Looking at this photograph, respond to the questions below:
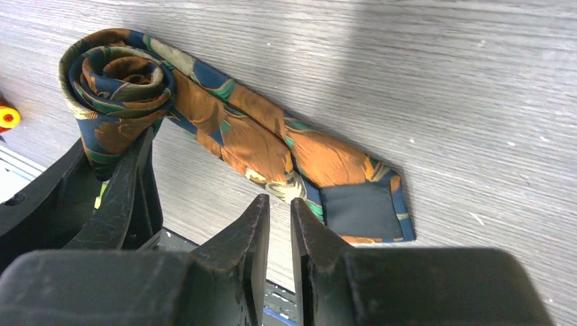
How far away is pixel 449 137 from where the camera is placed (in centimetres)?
15.2

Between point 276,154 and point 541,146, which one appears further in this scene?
point 276,154

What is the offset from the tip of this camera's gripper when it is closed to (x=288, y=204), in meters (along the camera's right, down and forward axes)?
(0.006, 0.012, 0.087)

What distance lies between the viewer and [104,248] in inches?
5.45

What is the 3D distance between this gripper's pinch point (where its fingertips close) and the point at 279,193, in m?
0.067

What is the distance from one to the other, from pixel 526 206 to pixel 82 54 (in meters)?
0.269

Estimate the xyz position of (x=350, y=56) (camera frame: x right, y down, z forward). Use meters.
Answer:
(0.034, -0.058, 0.154)

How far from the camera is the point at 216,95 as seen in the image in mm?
201

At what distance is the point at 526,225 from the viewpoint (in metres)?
0.159

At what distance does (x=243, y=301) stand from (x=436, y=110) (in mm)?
133

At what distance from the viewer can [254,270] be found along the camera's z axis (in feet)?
0.268

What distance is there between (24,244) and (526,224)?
0.265m

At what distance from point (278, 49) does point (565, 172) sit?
0.156 meters

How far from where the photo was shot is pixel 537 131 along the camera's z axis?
133mm

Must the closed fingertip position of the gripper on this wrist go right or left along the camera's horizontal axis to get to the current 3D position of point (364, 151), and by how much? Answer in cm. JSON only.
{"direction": "right", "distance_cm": 5.2}

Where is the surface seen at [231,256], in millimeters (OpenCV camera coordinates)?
(-14, 23, 75)

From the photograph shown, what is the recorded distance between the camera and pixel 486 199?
16.1 cm

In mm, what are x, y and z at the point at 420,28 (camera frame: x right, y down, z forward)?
(62, -63, 132)

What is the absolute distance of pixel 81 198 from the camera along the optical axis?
0.615 feet

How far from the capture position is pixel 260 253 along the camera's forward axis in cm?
10.2

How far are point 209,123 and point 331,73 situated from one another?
0.095 meters

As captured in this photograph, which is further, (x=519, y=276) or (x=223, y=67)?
(x=223, y=67)

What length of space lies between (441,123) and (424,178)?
0.036 m

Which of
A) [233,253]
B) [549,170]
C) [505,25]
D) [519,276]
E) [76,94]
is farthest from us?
[76,94]

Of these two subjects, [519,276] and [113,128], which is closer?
[519,276]

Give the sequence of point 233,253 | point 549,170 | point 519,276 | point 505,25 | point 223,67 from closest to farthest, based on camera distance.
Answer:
point 519,276 < point 233,253 < point 505,25 < point 549,170 < point 223,67

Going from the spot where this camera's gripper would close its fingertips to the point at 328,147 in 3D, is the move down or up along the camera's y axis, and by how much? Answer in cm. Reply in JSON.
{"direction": "up", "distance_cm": 3.0}
